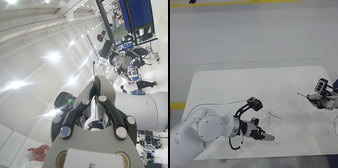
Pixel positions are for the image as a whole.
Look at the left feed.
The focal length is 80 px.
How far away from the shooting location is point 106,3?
4.208 meters

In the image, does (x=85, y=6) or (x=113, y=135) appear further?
(x=85, y=6)

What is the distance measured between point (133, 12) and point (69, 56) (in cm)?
343.2

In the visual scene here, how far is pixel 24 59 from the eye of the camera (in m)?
2.766

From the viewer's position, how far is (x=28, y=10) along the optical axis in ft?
8.927

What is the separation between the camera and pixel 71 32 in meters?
4.350

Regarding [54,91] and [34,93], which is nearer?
[34,93]

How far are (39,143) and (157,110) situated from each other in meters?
3.709

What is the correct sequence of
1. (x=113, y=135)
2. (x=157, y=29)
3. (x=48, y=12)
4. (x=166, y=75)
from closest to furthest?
(x=113, y=135), (x=157, y=29), (x=166, y=75), (x=48, y=12)

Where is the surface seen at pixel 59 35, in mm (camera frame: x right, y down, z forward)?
(-1219, -2443, 3776)

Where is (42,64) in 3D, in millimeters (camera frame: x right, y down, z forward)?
(-1633, -785, 3169)

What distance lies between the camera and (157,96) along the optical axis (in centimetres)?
38.3

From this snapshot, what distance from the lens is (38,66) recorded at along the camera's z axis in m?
3.078

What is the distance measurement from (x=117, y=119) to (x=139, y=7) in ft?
5.656

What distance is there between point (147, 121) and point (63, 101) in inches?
21.97

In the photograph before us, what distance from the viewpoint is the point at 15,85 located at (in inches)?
100.64

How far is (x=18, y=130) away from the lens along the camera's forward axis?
2.513 meters

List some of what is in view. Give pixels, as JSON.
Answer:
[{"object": "zip tie", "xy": [94, 68]}]
